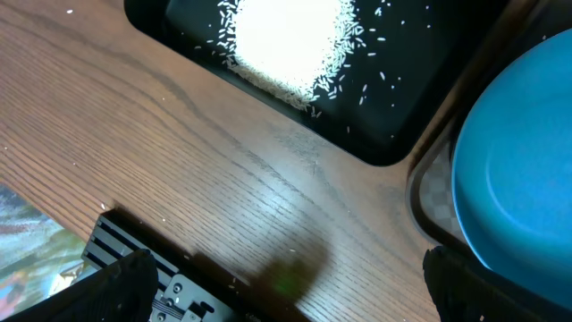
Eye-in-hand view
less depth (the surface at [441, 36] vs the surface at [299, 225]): surface at [441, 36]
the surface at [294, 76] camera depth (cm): 26.2
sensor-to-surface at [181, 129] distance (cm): 29.4
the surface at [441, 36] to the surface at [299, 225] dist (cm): 20.6
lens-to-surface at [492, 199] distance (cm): 24.3
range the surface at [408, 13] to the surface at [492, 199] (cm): 17.1
